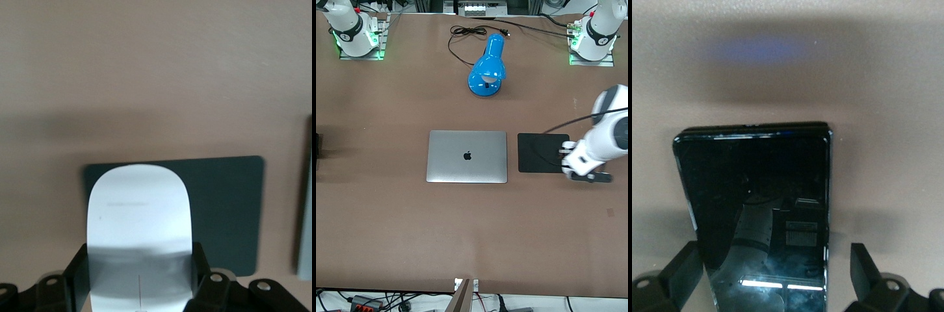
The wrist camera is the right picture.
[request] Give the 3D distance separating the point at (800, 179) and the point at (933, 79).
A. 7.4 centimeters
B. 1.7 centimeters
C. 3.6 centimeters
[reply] A
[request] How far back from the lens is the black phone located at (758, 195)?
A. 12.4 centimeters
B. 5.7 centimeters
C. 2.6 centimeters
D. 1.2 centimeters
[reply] A
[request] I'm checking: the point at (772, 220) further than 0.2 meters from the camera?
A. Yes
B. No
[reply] B
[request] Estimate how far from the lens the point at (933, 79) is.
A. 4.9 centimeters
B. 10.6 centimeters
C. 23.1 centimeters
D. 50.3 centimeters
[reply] B
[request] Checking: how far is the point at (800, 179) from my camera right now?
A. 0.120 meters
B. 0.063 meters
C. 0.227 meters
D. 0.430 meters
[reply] A
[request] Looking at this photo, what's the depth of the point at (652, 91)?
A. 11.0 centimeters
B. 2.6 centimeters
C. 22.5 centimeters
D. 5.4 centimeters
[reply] A
